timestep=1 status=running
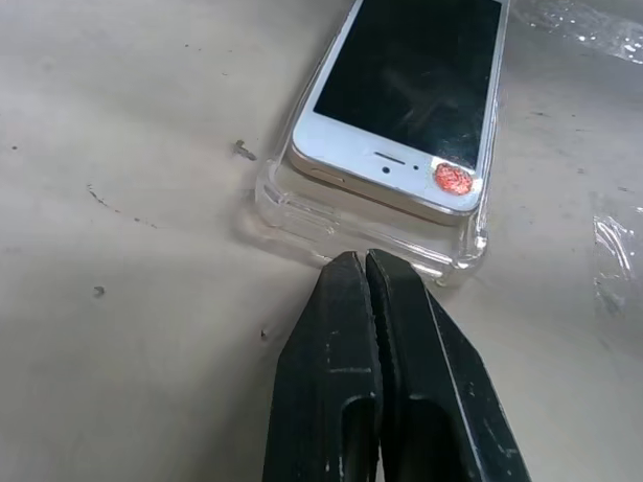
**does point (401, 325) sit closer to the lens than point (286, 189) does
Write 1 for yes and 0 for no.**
1

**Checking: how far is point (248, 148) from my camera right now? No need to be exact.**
around 11 centimetres

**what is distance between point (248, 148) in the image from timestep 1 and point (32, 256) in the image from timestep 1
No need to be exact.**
around 6 centimetres

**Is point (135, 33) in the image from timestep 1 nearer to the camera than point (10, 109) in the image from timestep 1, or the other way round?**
point (10, 109) in the image from timestep 1

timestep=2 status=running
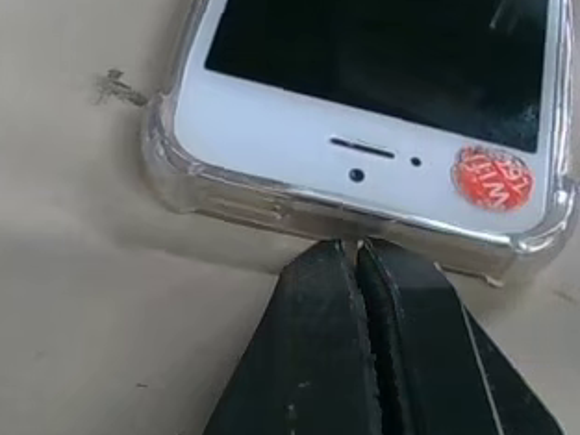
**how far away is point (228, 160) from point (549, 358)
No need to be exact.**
around 5 centimetres

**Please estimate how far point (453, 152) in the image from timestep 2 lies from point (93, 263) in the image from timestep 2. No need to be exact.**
around 5 centimetres

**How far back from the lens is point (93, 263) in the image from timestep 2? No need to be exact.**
around 9 centimetres

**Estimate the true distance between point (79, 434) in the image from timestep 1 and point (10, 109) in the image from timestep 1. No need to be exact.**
around 8 centimetres

